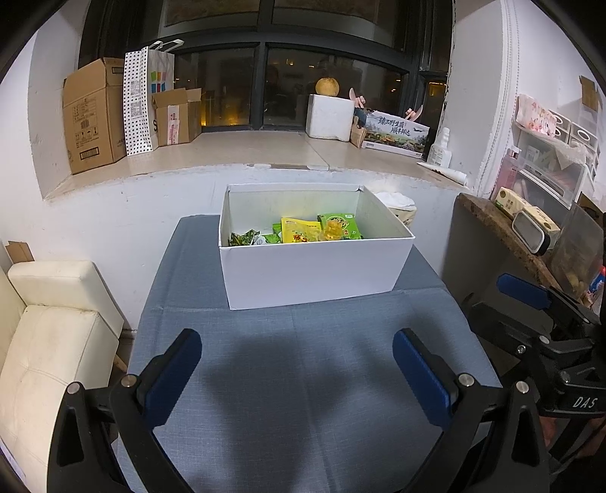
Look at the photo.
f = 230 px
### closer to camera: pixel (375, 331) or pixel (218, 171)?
pixel (375, 331)

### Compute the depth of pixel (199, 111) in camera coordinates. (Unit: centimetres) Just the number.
72.9

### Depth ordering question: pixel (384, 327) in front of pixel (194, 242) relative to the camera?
yep

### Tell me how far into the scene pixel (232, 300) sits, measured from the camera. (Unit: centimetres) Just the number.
32.6

